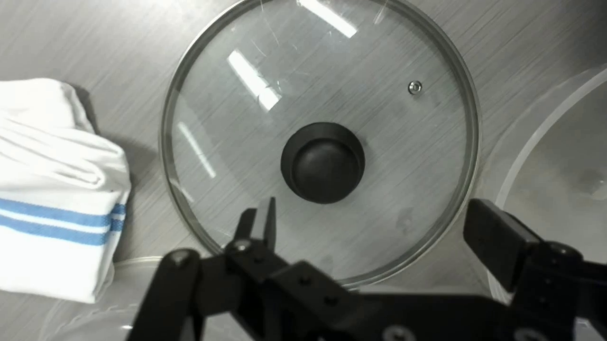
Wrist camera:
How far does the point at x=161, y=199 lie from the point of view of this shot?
292 mm

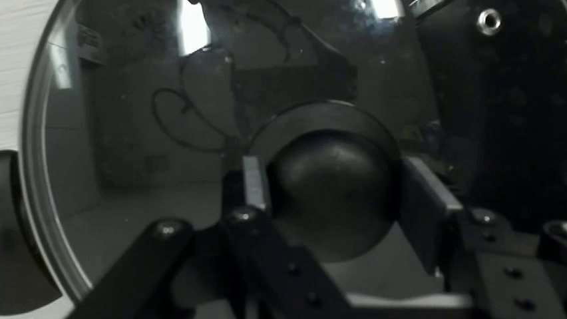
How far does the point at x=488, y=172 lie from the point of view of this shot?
208 mm

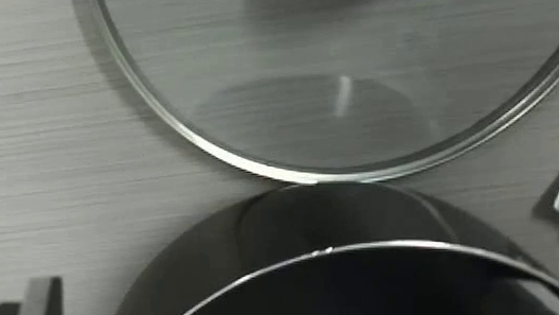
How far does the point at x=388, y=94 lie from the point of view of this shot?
401 mm

